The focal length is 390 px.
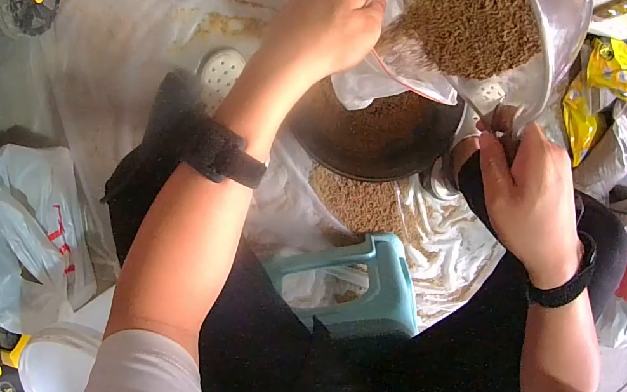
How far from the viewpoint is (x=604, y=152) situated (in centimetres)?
71.1

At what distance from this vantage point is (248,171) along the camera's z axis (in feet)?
0.870

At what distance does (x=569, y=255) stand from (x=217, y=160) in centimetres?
27.1

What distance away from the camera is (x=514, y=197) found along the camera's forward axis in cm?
25.5

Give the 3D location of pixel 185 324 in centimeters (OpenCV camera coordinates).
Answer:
(-9.4, 10.0, 27.4)

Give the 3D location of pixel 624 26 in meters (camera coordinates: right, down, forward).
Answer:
(0.730, -0.340, 0.615)

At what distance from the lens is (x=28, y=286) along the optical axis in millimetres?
699

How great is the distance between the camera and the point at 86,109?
0.774 m

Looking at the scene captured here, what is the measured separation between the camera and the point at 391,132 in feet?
2.521

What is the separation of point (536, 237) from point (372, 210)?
56.6cm

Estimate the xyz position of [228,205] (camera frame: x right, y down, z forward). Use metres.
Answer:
(-0.059, 0.007, 0.270)

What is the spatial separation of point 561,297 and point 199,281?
0.280 metres

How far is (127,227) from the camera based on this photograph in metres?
0.297

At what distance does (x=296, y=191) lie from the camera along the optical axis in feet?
2.652

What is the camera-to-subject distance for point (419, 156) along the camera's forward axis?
0.779 m

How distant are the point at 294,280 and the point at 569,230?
2.217ft
